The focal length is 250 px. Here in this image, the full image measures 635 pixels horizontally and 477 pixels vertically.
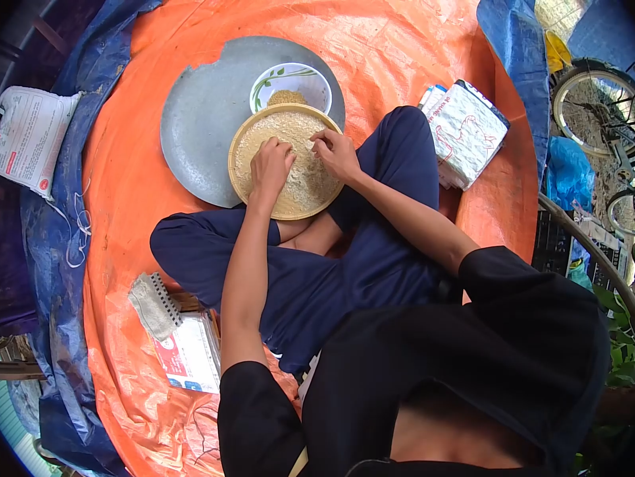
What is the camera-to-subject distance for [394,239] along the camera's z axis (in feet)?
1.433

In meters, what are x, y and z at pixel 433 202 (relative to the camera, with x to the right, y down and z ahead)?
(0.238, -0.072, 0.456)

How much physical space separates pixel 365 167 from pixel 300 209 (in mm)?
175

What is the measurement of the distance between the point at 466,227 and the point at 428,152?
0.234 m

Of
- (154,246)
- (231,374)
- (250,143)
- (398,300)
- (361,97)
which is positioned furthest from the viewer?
(361,97)

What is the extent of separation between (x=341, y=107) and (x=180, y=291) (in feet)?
2.122

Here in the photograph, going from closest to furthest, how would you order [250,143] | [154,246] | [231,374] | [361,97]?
[231,374] < [154,246] < [250,143] < [361,97]

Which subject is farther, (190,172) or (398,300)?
(190,172)

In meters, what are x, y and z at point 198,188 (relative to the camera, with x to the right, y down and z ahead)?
(-0.305, -0.125, 0.560)

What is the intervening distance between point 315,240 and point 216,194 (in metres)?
0.278

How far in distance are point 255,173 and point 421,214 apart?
319mm

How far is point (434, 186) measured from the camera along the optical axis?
46.5 cm

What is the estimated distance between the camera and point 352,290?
1.248 ft

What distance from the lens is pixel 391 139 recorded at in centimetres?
47.4

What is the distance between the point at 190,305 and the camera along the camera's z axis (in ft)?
1.920

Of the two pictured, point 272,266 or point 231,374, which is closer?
point 231,374

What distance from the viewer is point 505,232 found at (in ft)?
1.706

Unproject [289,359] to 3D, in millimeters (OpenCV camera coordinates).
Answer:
(-50, 212, 388)

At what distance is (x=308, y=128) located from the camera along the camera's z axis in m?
0.528

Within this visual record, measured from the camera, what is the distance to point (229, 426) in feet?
0.615

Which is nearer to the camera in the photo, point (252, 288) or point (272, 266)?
point (252, 288)

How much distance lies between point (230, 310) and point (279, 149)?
30.8 cm

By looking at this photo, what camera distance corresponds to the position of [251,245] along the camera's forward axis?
0.409m
